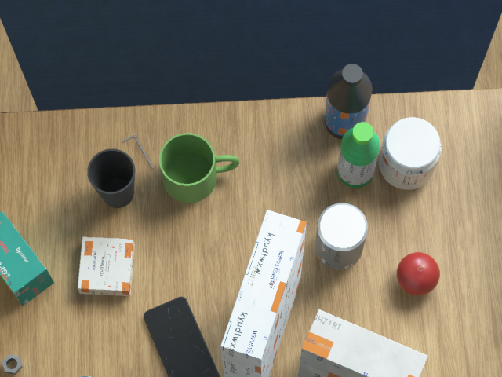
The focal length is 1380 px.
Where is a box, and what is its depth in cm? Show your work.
Location: (106, 266)
Edge pixels: (103, 294), (108, 238)
Span in the image = sqrt((108 - 103)^2 + (294 - 238)^2) = 56 px
Actual span: about 8.6 cm
Distance = focal length * actual span / span in the image = 1380 * 8.6 / 56 = 211.9 cm
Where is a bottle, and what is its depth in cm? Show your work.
Location: (358, 155)
Edge pixels: (339, 151), (376, 158)
Span in the image = sqrt((376 - 339)^2 + (158 - 151)^2) = 38 px
Actual span: about 5.6 cm
Distance = focal length * actual span / span in the image = 1380 * 5.6 / 38 = 203.4 cm
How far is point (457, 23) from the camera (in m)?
2.650
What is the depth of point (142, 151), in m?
2.168
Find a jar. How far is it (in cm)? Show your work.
Location: (409, 153)
Edge pixels: (398, 188), (421, 118)
Span in the image = sqrt((421 - 398)^2 + (188 - 118)^2) = 74 px
Actual span: about 11.9 cm
Distance = focal length * actual span / span in the image = 1380 * 11.9 / 74 = 221.9 cm
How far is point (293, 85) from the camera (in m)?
2.896
